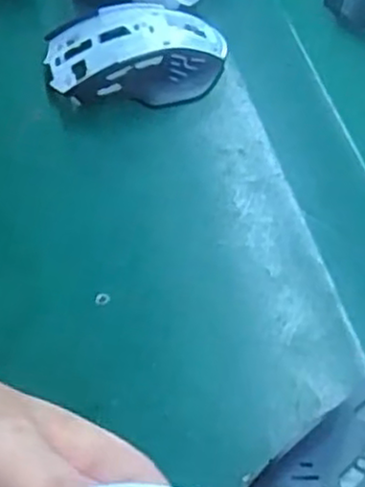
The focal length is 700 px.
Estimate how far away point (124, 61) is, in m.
0.434
